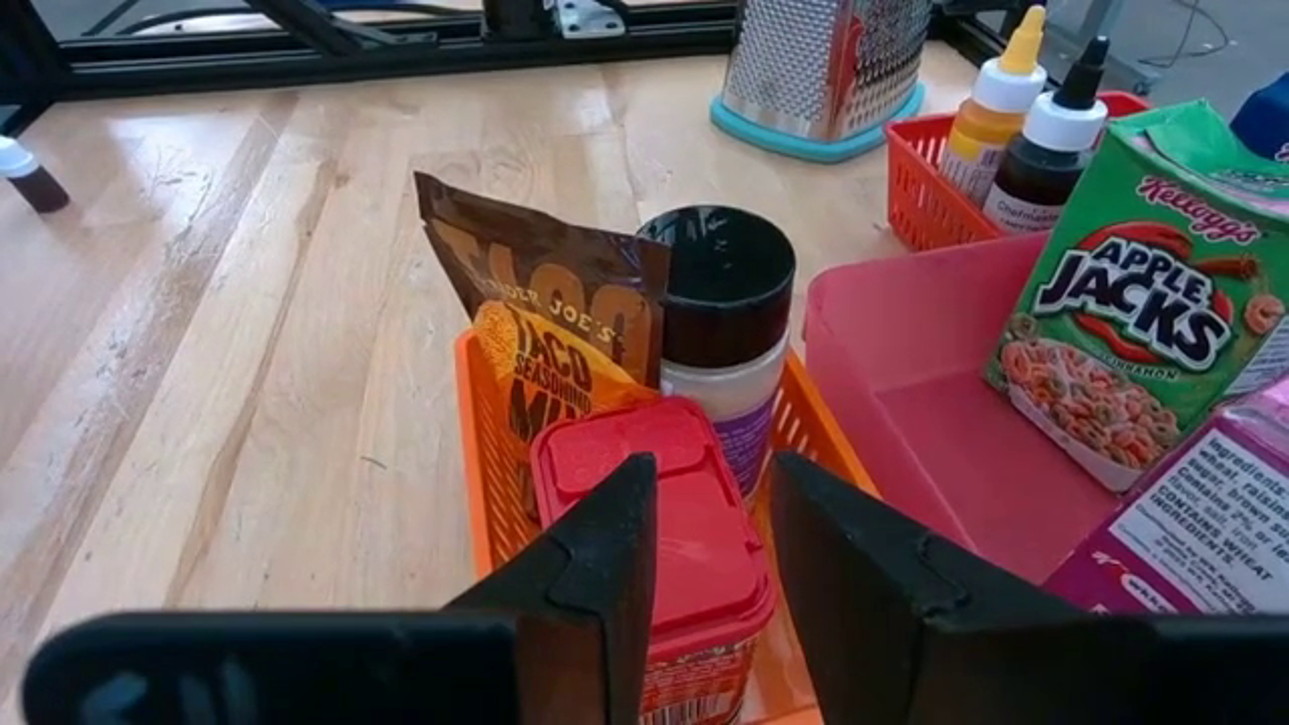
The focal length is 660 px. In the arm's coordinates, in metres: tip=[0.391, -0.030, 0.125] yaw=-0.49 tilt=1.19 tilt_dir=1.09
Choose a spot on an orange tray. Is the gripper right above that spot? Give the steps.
Orange tray: pixel (480, 454)
Spot straight below the gripper: (704, 599)
Offset right in the image ≈ -0.064 m
Offset up in the image ≈ 0.060 m
Image right, in the arm's axes = (cos(yaw), sin(yaw)) = (cos(-0.49), sin(-0.49)) = (0.882, -0.471)
Image up, in the arm's axes = (-sin(yaw), cos(yaw)) = (0.471, 0.882)
Move = offset right × image right + offset up × image up = -0.064 × (0.882, -0.471) + 0.060 × (0.471, 0.882) = (-0.028, 0.083) m
Target = tip + move = (0.391, -0.030) + (-0.028, 0.083) = (0.363, 0.053) m
Length of the move = √((-0.028)² + 0.083²) = 0.088 m
Lined up (within 0.02 m)? 0.088 ≥ 0.02, so no
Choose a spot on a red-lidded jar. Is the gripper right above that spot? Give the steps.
Red-lidded jar: pixel (697, 534)
Spot straight below the gripper: (704, 599)
Offset right in the image ≈ 0.000 m
Offset up in the image ≈ 0.015 m
Image right, in the arm's axes = (cos(yaw), sin(yaw)) = (cos(-0.49), sin(-0.49)) = (0.882, -0.471)
Image up, in the arm's axes = (-sin(yaw), cos(yaw)) = (0.471, 0.882)
Move = offset right × image right + offset up × image up = 0.000 × (0.882, -0.471) + 0.015 × (0.471, 0.882) = (0.007, 0.013) m
Target = tip + move = (0.391, -0.030) + (0.007, 0.013) = (0.398, -0.017) m
Length of the move = √(0.007² + 0.013²) = 0.015 m
Lined up (within 0.02 m)? 0.015 < 0.02, so yes
